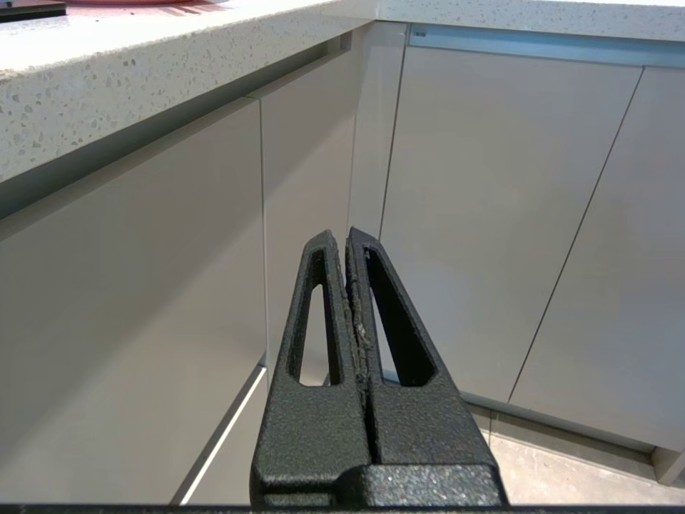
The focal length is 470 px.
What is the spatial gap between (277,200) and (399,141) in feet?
1.136

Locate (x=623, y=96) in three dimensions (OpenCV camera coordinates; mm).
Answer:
(374, -216, 661)

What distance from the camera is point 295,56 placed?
0.484 m

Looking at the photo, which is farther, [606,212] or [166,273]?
[606,212]

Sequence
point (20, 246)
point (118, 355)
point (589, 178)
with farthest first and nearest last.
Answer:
point (589, 178) > point (118, 355) > point (20, 246)

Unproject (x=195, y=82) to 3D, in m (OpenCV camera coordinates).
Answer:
(-0.088, -0.103, 0.269)

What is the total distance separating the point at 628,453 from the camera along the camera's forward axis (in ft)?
3.490

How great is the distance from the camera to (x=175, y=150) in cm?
30.4

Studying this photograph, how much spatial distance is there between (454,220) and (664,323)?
1.263 ft

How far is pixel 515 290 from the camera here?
86.8 cm

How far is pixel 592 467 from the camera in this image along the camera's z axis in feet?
3.376

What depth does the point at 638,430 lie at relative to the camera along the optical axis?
0.945 meters

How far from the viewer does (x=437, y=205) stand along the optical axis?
2.704 ft

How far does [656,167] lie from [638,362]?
0.373 metres

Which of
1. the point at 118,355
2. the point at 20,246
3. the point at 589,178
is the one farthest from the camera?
the point at 589,178

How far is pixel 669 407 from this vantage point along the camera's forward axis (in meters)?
0.890

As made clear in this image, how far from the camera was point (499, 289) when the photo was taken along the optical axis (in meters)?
0.876

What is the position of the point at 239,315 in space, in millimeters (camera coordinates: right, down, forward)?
(-108, 61, 471)

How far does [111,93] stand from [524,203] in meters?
0.698

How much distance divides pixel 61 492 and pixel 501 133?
27.71 inches

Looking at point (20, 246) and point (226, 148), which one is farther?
point (226, 148)

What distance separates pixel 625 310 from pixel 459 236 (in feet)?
0.989

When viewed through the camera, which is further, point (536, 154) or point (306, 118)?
point (536, 154)
